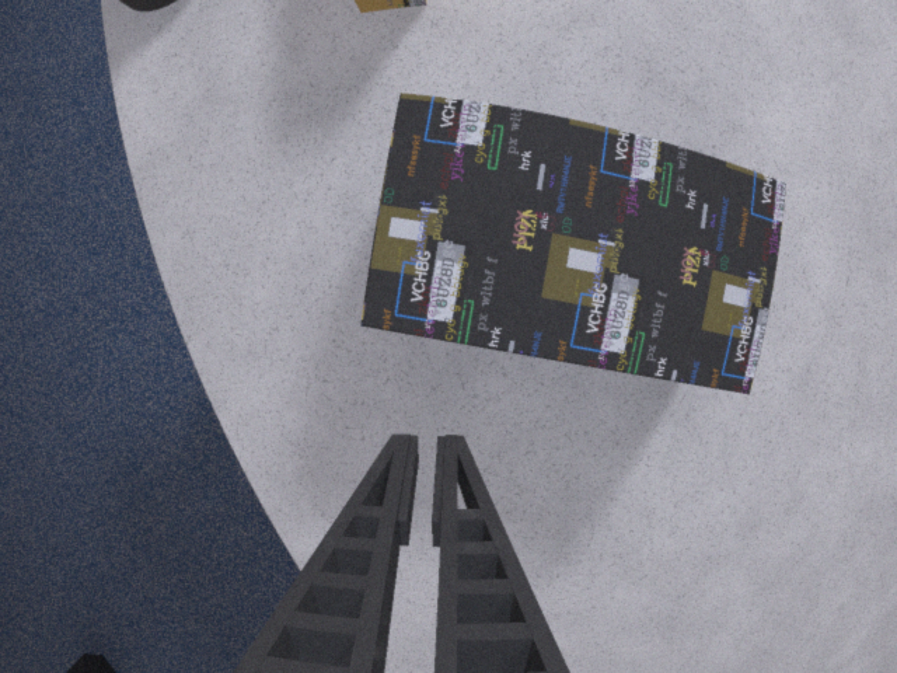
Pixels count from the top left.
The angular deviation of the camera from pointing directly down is 10°.
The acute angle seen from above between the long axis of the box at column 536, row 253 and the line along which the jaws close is 9°.
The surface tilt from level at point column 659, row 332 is 0°.
